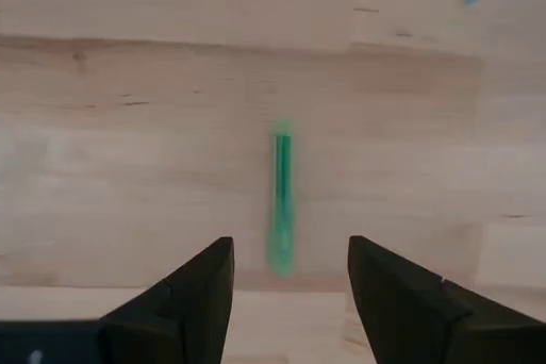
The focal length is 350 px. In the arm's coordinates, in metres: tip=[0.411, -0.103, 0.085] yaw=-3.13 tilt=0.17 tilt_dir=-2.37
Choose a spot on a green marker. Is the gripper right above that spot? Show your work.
Green marker: pixel (281, 202)
Going straight down, the gripper lands at: (261, 192)
Error right in the picture ≈ 0.011 m
Error up in the picture ≈ -0.006 m
Picture right, in the arm's axes = (cos(yaw), sin(yaw)) = (cos(-3.13), sin(-3.13)) = (-1.000, -0.012)
Picture up, in the arm's axes = (-sin(yaw), cos(yaw)) = (0.012, -1.000)
Move = error right × picture right + error up × picture up = 0.011 × (-1.000, -0.012) + (-0.006) × (0.012, -1.000) = (-0.011, 0.006) m
New position = tip + move = (0.411, -0.103) + (-0.011, 0.006) = (0.400, -0.097) m
Length of the move = √((-0.011)² + 0.006²) = 0.013 m
Lined up (within 0.02 m)? 0.013 < 0.02, so yes
